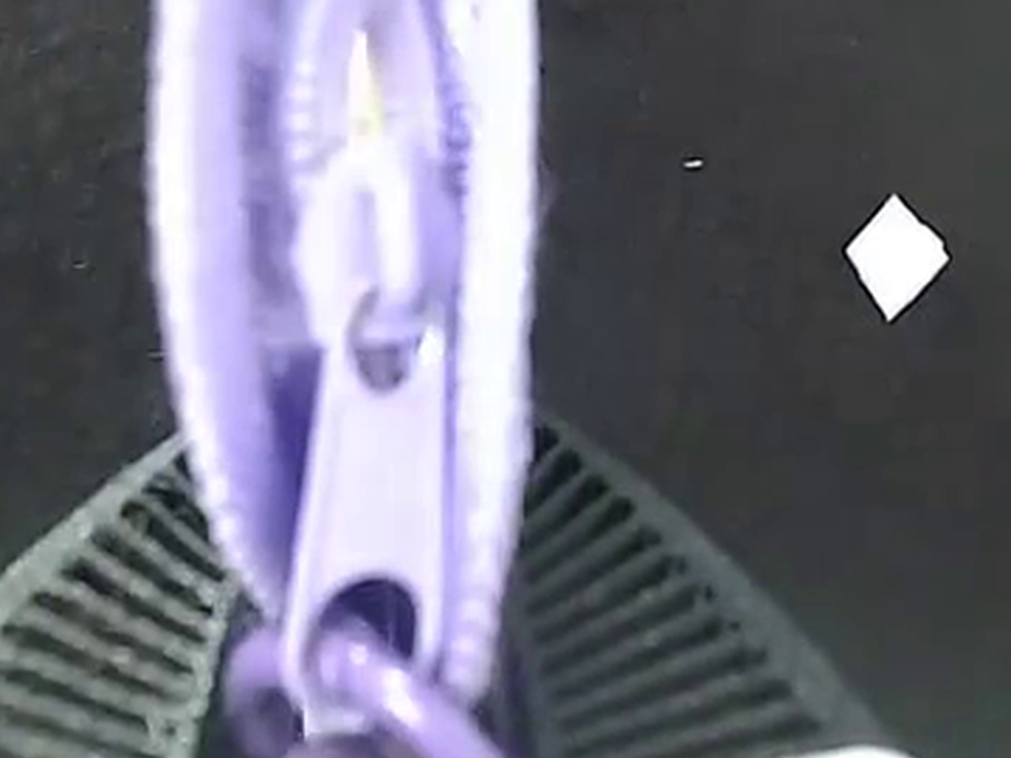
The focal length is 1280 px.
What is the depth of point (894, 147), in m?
0.322
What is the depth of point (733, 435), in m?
0.302
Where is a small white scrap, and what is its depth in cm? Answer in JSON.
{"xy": [894, 257], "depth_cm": 31.7}
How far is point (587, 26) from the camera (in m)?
0.315
